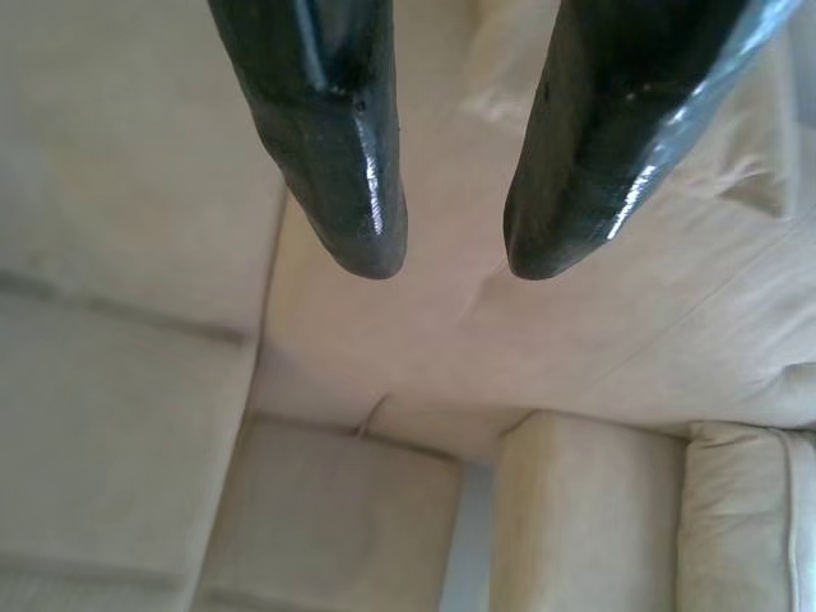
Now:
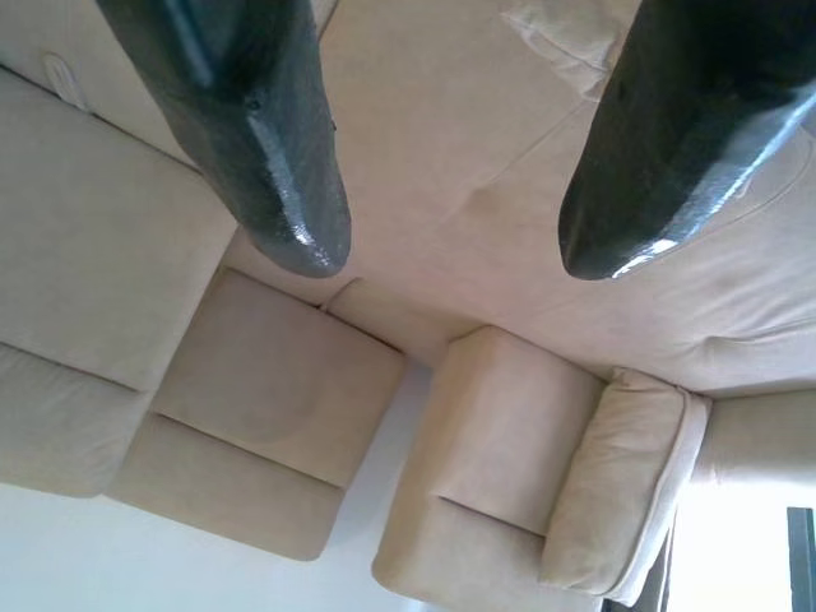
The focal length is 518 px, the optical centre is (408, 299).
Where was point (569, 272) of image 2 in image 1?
moved
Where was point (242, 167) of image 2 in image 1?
on the gripper
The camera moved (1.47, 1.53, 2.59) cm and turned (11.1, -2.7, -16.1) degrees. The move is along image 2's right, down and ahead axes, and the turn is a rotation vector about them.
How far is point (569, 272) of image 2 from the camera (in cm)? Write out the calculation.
In image 1: it moved, so can't triangulate
Depth by eye ≈ 10.5 cm
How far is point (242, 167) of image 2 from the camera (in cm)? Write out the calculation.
In image 1: it moves with the camera, so can't triangulate
Depth by eye ≈ 6.2 cm
